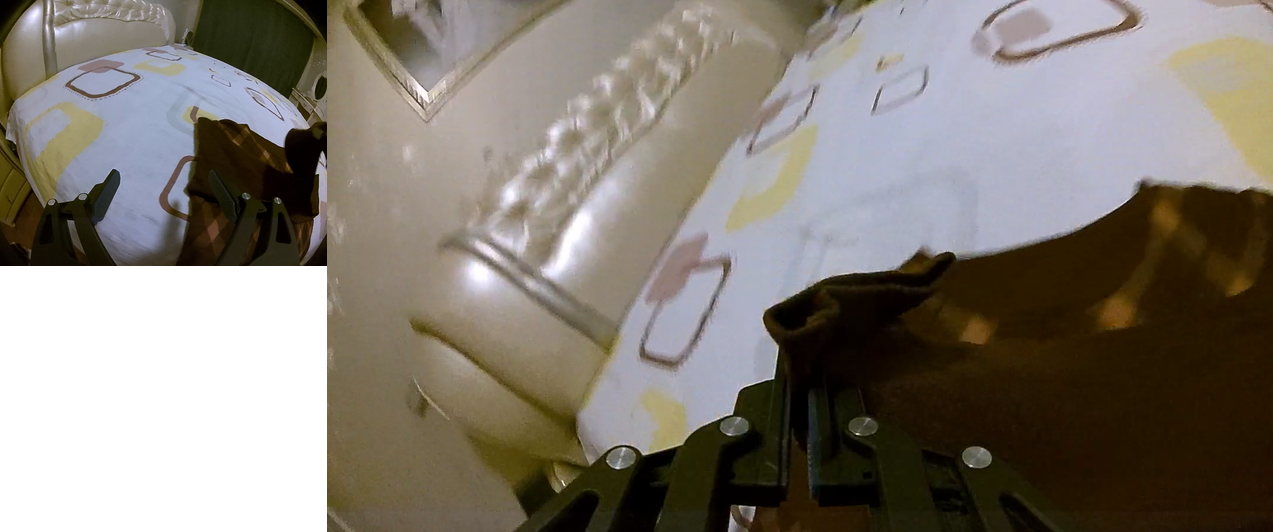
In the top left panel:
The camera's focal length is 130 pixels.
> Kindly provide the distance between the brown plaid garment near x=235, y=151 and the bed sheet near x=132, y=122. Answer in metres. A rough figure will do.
0.20 metres
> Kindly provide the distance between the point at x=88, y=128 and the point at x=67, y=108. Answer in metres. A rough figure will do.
0.10 metres
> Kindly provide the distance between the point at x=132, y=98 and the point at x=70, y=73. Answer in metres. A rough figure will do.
0.37 metres
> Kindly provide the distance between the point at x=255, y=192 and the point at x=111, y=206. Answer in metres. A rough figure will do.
0.21 metres
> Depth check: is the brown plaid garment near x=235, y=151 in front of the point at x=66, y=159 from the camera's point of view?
nope
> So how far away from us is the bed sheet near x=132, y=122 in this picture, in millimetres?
225 millimetres
